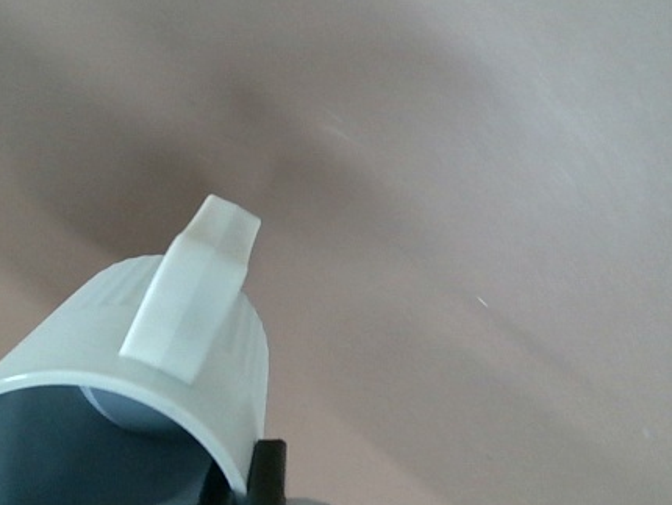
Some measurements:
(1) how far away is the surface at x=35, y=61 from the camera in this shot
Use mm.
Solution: Roughly 328 millimetres.
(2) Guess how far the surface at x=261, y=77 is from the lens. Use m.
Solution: 0.317 metres.
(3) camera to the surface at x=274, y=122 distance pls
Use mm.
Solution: Roughly 323 millimetres.
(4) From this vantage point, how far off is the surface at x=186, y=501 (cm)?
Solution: It's about 18.7 centimetres away.
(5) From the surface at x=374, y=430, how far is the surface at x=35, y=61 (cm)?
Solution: Approximately 29.2 centimetres.
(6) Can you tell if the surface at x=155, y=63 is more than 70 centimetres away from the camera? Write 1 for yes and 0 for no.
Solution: 0
